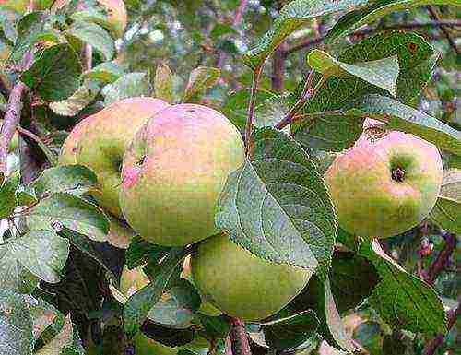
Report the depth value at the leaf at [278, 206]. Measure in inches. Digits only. 22.0
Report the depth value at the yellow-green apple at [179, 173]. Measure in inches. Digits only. 22.6
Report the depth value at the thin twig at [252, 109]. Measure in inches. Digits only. 23.6
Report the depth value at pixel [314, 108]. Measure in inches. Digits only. 23.8
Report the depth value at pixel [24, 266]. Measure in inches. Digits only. 23.9
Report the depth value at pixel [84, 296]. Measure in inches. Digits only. 28.0
